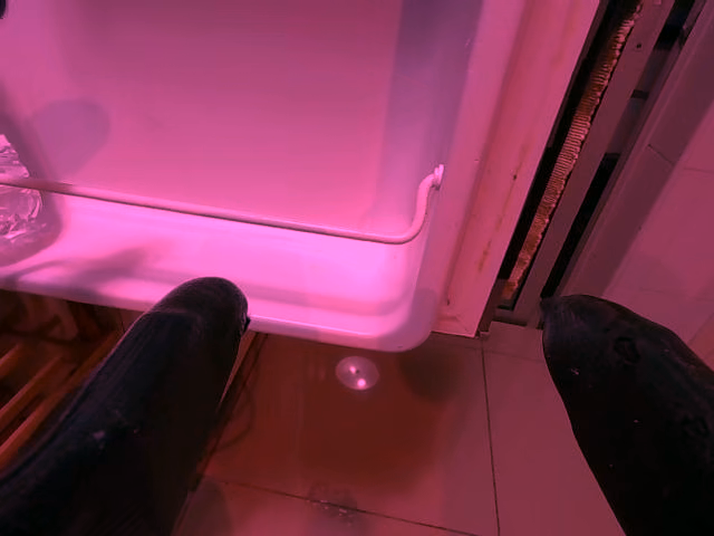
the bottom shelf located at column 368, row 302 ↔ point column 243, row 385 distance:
77.8 cm
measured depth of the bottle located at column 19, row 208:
23.3 cm
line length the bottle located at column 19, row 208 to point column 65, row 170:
3.2 cm
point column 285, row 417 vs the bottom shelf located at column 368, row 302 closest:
the bottom shelf located at column 368, row 302
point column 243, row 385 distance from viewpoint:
93.4 cm
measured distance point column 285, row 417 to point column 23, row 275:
72.9 cm
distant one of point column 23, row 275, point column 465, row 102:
point column 23, row 275
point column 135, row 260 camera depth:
24.0 cm
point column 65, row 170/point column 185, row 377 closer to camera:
point column 185, row 377
